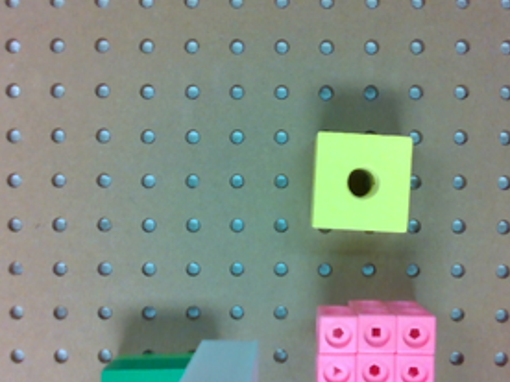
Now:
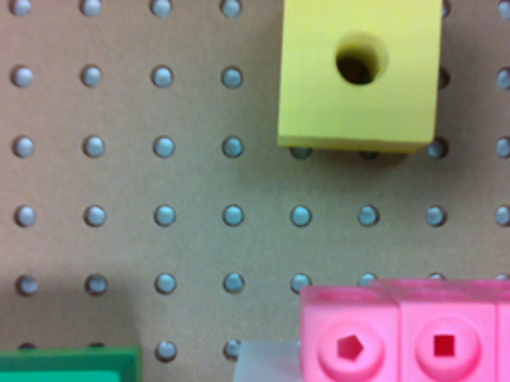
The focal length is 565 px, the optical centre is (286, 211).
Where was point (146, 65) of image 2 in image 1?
[227, 174]
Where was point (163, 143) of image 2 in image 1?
[236, 222]
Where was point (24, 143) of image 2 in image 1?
[149, 222]
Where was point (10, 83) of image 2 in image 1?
[141, 186]
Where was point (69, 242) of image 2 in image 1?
[177, 285]
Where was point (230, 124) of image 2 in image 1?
[279, 210]
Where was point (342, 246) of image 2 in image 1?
[351, 289]
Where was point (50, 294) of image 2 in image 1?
[164, 318]
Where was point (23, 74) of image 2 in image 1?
[148, 179]
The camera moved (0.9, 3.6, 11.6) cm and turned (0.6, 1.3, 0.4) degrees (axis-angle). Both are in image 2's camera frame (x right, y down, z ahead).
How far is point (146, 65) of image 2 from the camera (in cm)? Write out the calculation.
Same point in image 1: (227, 174)
Lens distortion: small
With the camera's turn undone = (227, 174) rotated by (-0.6, -1.3, -0.4) degrees = (214, 180)
Parallax in y = 180 - 65 = 115 px
Pixels from centre = 180 - 211 = -31 px
Depth = (focal length * move down - pixels from centre * move ahead) / parallax = (565 * 3.6 - (-31) * 11.6) / 115 = (2034 - (-359.6)) / 115 = 2393.6 / 115 = 20.8 cm
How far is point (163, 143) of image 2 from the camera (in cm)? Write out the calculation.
Same point in image 1: (236, 222)
Lens distortion: small
With the camera's turn undone = (236, 222) rotated by (-0.6, -1.3, -0.4) degrees = (223, 228)
Parallax in y = 228 - 143 = 85 px
Pixels from centre = 228 - 211 = 17 px
Depth = (focal length * move down - pixels from centre * move ahead) / parallax = (565 * 3.6 - 17 * 11.6) / 85 = (2034 - 197.2) / 85 = 1836.8 / 85 = 21.6 cm
